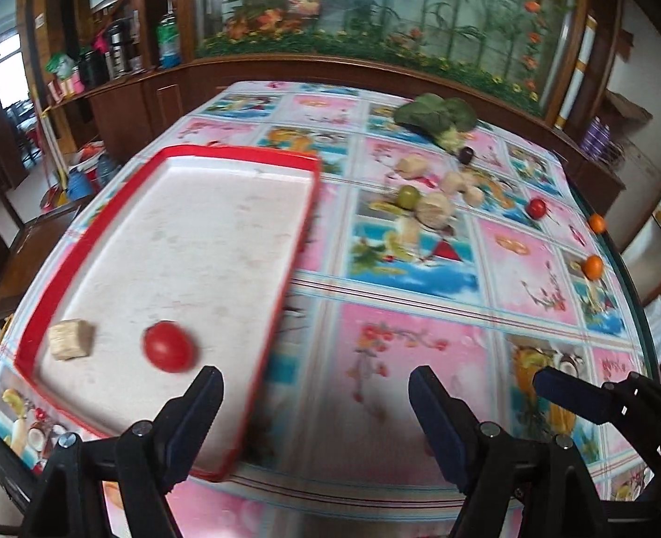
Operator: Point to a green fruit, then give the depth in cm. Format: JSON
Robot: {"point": [408, 197], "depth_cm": 27.8}
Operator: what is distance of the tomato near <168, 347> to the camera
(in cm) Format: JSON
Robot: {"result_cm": 14.4}
